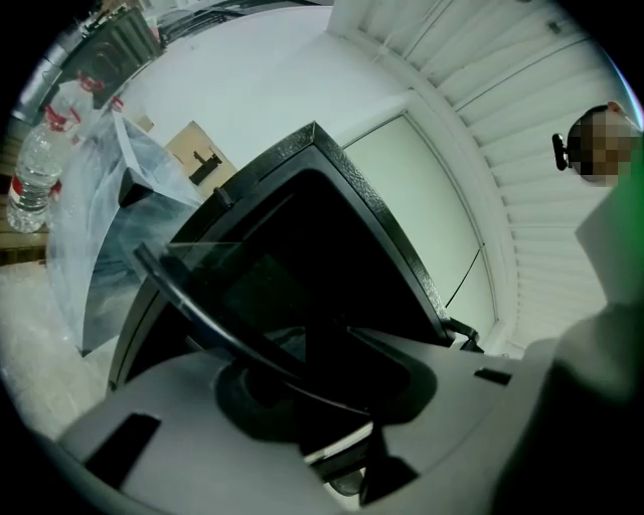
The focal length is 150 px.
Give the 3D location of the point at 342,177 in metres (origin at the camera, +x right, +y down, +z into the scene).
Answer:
(0.018, -0.070, 0.127)

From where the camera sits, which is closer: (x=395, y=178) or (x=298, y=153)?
(x=298, y=153)

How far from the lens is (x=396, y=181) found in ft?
3.415

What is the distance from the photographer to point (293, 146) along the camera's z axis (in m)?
0.114

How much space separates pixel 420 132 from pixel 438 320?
1.730m

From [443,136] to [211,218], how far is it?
1839 mm

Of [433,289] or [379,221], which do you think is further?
[433,289]

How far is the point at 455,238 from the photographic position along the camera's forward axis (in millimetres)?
1209

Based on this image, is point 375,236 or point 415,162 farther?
point 415,162

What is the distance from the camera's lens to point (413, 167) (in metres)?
1.070

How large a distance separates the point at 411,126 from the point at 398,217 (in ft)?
3.248

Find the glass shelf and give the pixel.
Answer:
(217, 328)

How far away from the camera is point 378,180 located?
1.010m

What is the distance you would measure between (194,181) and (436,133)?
1.914m

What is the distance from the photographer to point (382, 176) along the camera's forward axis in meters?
1.015

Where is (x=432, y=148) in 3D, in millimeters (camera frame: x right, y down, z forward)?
(1057, -1034, 1094)

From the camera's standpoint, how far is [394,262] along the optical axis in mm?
147

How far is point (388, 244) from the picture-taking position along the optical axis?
14.3cm
